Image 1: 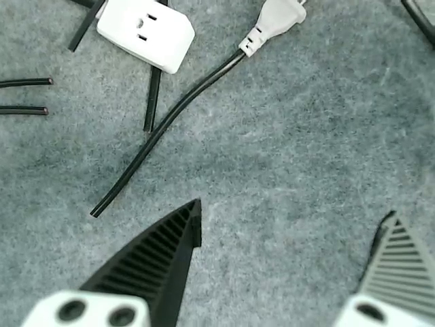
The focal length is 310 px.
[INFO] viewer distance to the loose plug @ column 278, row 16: 17.0 cm
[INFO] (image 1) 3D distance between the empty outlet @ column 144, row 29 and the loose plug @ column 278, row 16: 7.4 cm
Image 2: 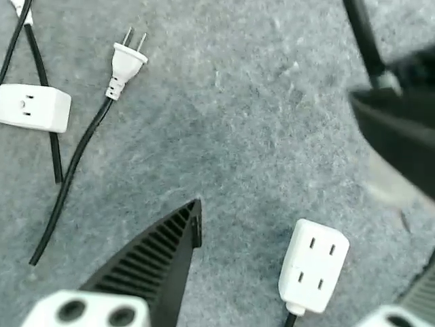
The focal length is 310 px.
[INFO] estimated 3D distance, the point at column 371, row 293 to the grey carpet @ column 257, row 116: 13.2 cm
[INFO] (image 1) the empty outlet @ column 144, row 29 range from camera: 16.5 cm
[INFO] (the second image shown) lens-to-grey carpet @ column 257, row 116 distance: 21.0 cm
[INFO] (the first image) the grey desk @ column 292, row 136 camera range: 17.7 cm
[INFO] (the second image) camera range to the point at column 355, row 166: 19.8 cm
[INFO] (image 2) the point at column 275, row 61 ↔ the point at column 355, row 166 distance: 8.9 cm
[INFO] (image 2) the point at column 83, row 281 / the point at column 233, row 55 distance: 19.1 cm
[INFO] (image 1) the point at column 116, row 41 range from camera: 17.0 cm
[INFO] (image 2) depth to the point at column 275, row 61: 21.2 cm
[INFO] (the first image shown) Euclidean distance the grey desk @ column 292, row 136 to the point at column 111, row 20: 11.9 cm
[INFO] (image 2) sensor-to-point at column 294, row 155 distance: 20.4 cm
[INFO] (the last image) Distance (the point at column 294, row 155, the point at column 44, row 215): 18.6 cm
